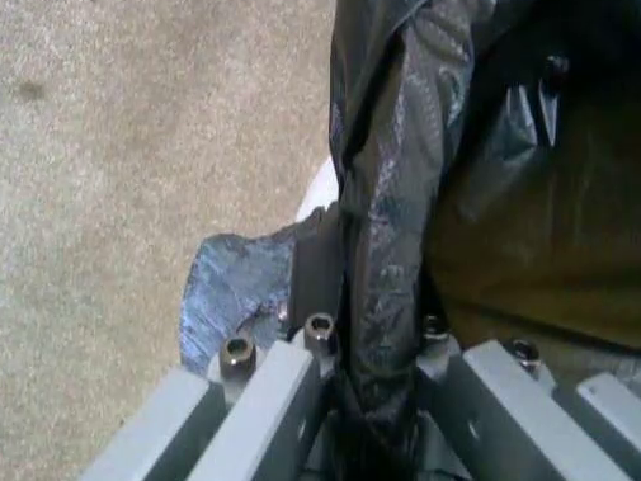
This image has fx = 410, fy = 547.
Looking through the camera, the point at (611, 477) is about 2.4 inches away.
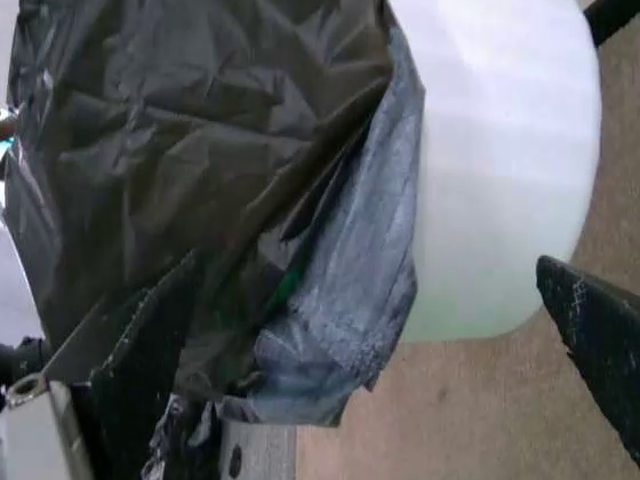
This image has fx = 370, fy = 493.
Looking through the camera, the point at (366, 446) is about 25.4 inches away.
